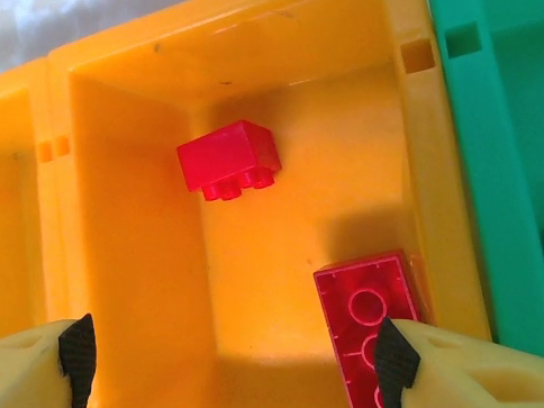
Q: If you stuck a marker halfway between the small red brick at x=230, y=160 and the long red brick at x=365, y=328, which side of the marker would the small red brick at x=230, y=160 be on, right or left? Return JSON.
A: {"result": "left"}
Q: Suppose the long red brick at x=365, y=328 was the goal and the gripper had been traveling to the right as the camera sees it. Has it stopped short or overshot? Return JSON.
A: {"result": "stopped short"}
